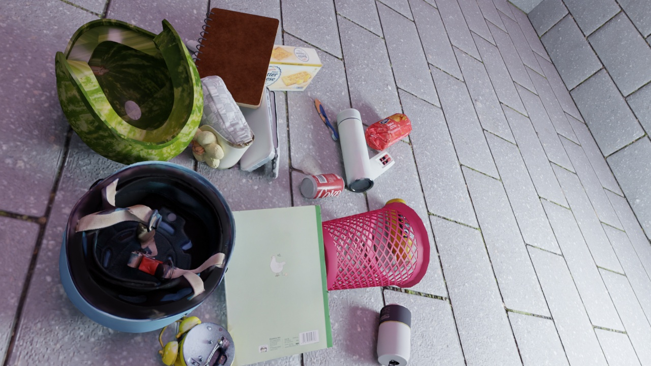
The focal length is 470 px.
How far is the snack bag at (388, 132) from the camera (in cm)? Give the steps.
Edges: (367, 143), (408, 118)
Actual span across the line of sight ≈ 13.8 cm
Span in the image = √((408 - 367)² + (143 - 118)²) = 48 px
Distance = focal length × actual span / span in the image = 470 × 13.8 / 48 = 135.1 cm
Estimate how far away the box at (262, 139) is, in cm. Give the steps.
Edges: (273, 91), (271, 176)
Actual span across the line of sight ≈ 18.8 cm
Span in the image = √((273 - 271)² + (176 - 91)²) = 85 px
Distance = focal length × actual span / span in the image = 470 × 18.8 / 85 = 104.0 cm
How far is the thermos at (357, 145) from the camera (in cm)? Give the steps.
Edges: (348, 108), (361, 192)
Actual span across the line of sight ≈ 21.7 cm
Span in the image = √((361 - 348)² + (192 - 108)²) = 85 px
Distance = focal length × actual span / span in the image = 470 × 21.7 / 85 = 120.0 cm
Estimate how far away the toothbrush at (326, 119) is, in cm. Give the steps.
Edges: (315, 99), (337, 140)
Actual span across the line of sight ≈ 12.5 cm
Span in the image = √((337 - 315)² + (140 - 99)²) = 47 px
Distance = focal length × actual span / span in the image = 470 × 12.5 / 47 = 125.0 cm
